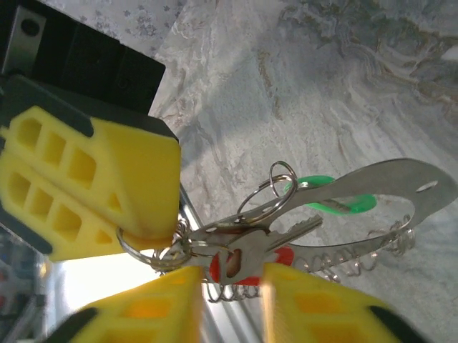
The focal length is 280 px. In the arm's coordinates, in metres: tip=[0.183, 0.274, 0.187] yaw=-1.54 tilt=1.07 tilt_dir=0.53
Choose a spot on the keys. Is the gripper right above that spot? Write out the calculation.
Keys: at (247, 250)
Where the gripper would land: (384, 287)
Error right in the image ≈ -0.008 m
Error up in the image ≈ 0.012 m
Image right, in the arm's axes = (cos(yaw), sin(yaw)) = (cos(-1.54), sin(-1.54)) = (0.031, -1.000)
Image up, in the arm's axes = (-sin(yaw), cos(yaw)) = (1.000, 0.031)
Move = error right × image right + error up × image up = -0.008 × (0.031, -1.000) + 0.012 × (1.000, 0.031) = (0.012, 0.008) m
New position = tip + move = (0.183, 0.274) + (0.012, 0.008) = (0.195, 0.282) m
Length of the move = √(0.012² + 0.008²) = 0.014 m
Lined up (within 0.02 m)? 0.014 < 0.02, so yes
